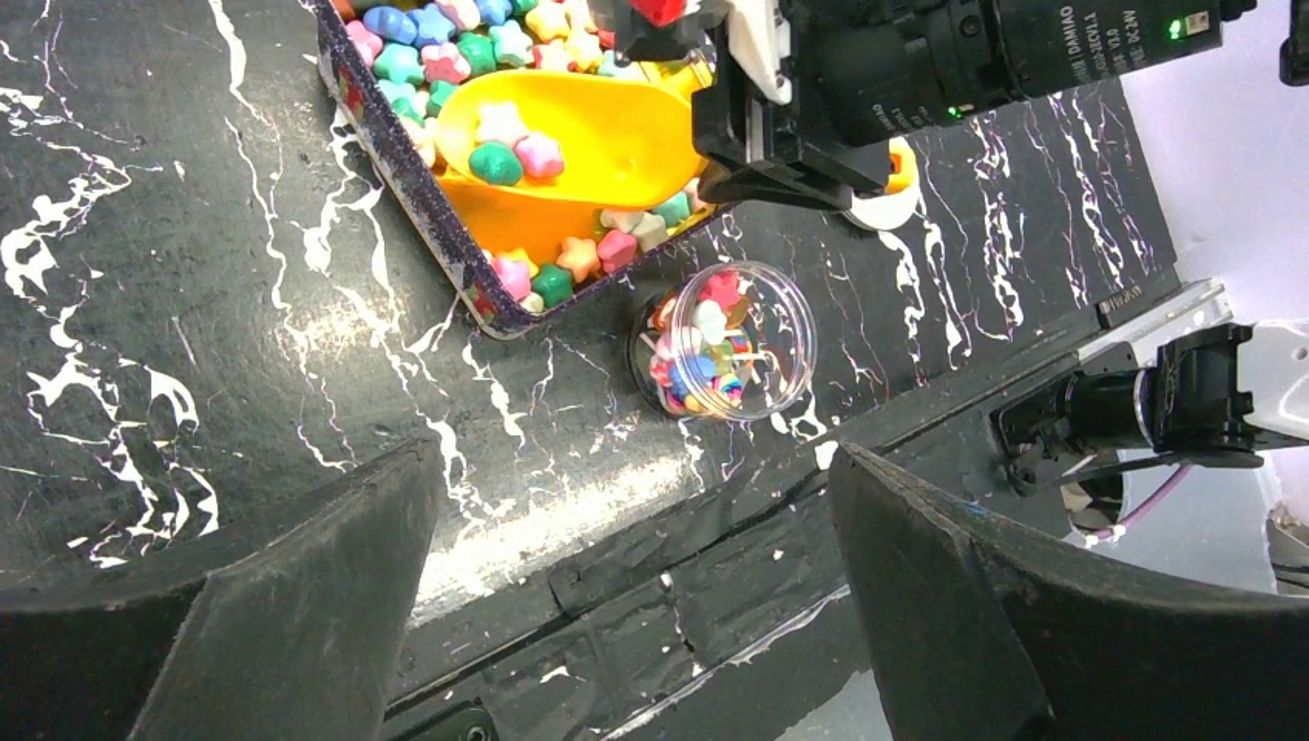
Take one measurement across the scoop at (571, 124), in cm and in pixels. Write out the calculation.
Real size ~ 5.9 cm
Edges: (561, 199), (578, 74)
Size in pixels = sqrt((578 - 561)**2 + (199 - 74)**2) = 126 px
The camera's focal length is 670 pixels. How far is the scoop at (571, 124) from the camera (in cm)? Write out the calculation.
Distance = focal length * real size / size in pixels = 670 * 5.9 / 126 = 31.4 cm
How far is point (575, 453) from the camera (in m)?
0.358
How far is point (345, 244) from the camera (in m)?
0.318
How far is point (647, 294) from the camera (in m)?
0.389
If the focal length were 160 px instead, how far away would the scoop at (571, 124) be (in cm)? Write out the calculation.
Distance = focal length * real size / size in pixels = 160 * 5.9 / 126 = 7.5 cm
